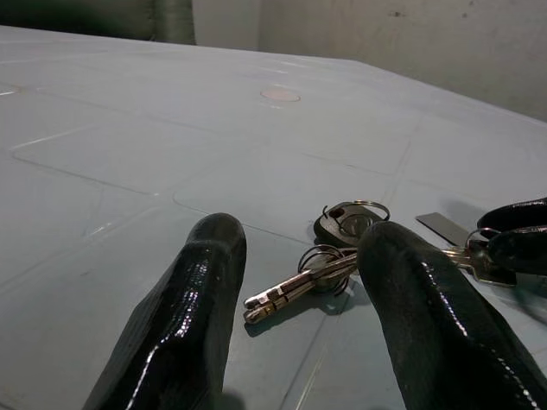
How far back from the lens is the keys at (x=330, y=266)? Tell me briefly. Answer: 0.142 m, roughly.
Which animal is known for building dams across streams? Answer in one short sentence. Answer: Beavers are known for building dams across streams.
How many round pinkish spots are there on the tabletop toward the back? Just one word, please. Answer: One
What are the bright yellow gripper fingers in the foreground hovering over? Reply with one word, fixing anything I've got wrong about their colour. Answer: Black
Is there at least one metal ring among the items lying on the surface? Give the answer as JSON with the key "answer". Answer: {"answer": "yes"}
